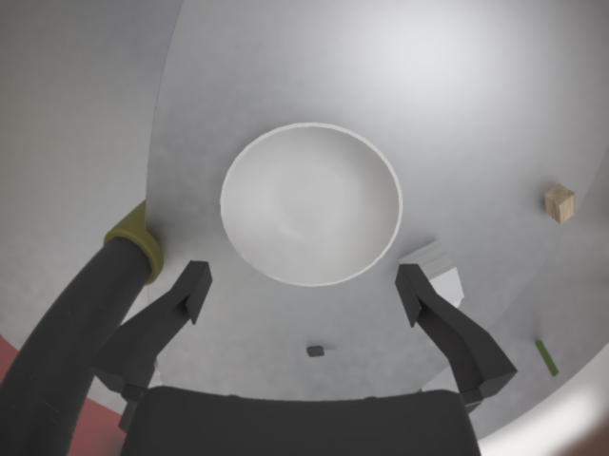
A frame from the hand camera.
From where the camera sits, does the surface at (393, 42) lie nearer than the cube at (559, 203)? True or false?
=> true
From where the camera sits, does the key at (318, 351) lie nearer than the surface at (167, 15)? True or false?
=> true
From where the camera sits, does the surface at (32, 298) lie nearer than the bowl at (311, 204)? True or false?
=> false
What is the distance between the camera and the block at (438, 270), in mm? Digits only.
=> 251
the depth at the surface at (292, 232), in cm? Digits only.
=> 27.9
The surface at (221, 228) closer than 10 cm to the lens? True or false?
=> false
